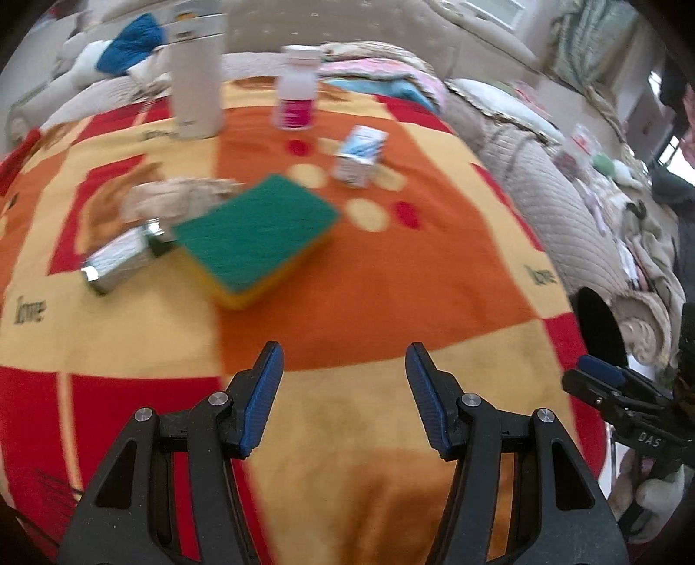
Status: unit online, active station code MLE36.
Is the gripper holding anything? No, its jaws are empty.
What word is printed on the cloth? The word "love" is printed on it in several places.
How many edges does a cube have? A cube has twelve edges.
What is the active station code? The active station code is MLE36.
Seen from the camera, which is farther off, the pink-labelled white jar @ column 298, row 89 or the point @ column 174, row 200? pink-labelled white jar
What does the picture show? A gripper is held over a colourful cloth with a sponge, bottles and other small items on it, in a cluttered room.
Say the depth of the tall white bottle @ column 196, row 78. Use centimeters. 18
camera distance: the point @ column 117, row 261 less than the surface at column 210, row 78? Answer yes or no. yes
